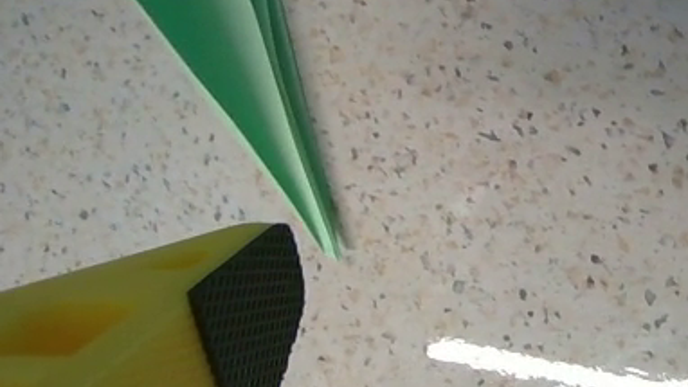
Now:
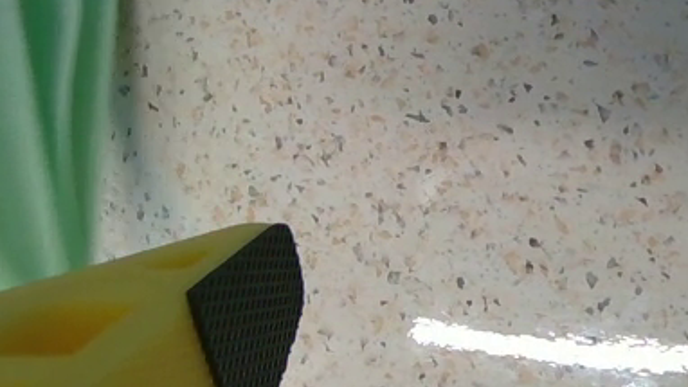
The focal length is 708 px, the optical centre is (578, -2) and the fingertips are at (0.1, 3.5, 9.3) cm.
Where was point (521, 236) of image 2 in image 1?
[583, 252]
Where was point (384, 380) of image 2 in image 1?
[444, 385]
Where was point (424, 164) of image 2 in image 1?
[493, 180]
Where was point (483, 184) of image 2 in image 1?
[549, 201]
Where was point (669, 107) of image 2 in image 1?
out of view
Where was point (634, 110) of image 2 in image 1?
out of view
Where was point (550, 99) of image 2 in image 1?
[617, 125]
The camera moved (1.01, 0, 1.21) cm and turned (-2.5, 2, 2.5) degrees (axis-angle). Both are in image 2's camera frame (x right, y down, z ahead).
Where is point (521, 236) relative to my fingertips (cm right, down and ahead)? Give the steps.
Same point in image 1: (583, 252)
Lens distortion: small
With the camera's turn undone = (583, 252) rotated by (2.5, -2, -2.5) degrees = (569, 218)
Shift in x = 569 - 521 = 48 px
Pixels from centre = 569 - 578 = -9 px
Depth = (focal length × move right - pixels from centre × move ahead) / shift = (708 × 1.01 - (-9) × 1.21) / 48 = (715.08 - (-10.89)) / 48 = 725.97 / 48 = 15.1 cm
Right of the camera = (x - centre x) × depth / focal length = (521 - 578) × 15.1 / 708 = -1.2 cm
Down from the camera = (y - centre y) × depth / focal length = (236 - (-2)) × 15.1 / 708 = 5.1 cm
From the fingertips = (right, down, depth) - fingertips = (-1.2, 5.1, 15.1) - (0.1, 3.5, 9.3) = (-1.3, 1.6, 5.8) cm
Is that point where the fingertips would close? no
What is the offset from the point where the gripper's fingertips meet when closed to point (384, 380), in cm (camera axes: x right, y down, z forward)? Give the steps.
Same point in image 1: (444, 385)
Lens distortion: small
With the camera's turn undone = (444, 385) rotated by (2.5, -2, -2.5) degrees = (438, 354)
Shift in x = 438 - 384 = 54 px
Pixels from centre = 438 - 578 = -140 px
Depth = (focal length × move right - pixels from centre × move ahead) / shift = (708 × 1.01 - (-140) × 1.21) / 54 = (715.08 - (-169.4)) / 54 = 884.48 / 54 = 16.4 cm
Right of the camera ≈ -4.6 cm
Down from the camera ≈ 9.0 cm
From the fingertips = (right, down, depth) - fingertips = (-4.6, 9.0, 16.4) - (0.1, 3.5, 9.3) = (-4.7, 5.5, 7.1) cm
Is that point where the fingertips would close? no
